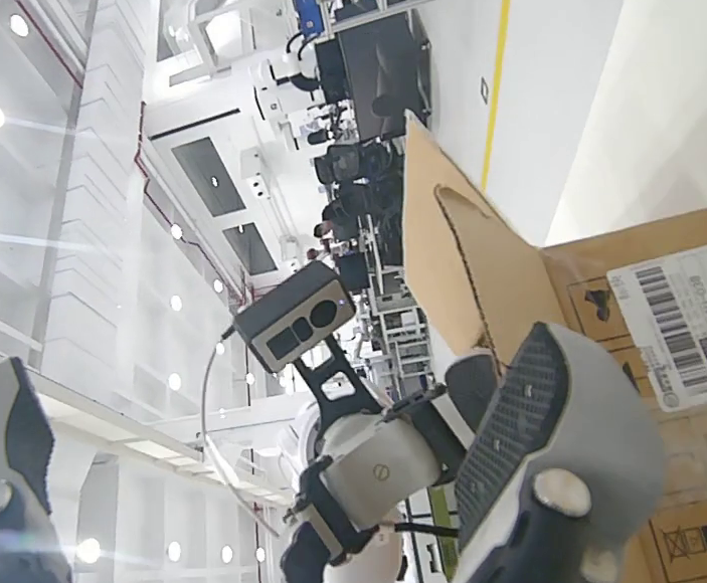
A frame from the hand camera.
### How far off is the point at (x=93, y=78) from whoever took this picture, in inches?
About 186.6 inches

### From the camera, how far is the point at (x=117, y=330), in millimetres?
About 4351 millimetres

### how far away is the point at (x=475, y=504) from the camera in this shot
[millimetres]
About 89 millimetres

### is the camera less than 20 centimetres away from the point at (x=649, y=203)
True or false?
False

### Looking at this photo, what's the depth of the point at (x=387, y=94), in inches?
About 153.5 inches

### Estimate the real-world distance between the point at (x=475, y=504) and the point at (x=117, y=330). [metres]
About 4.867 metres

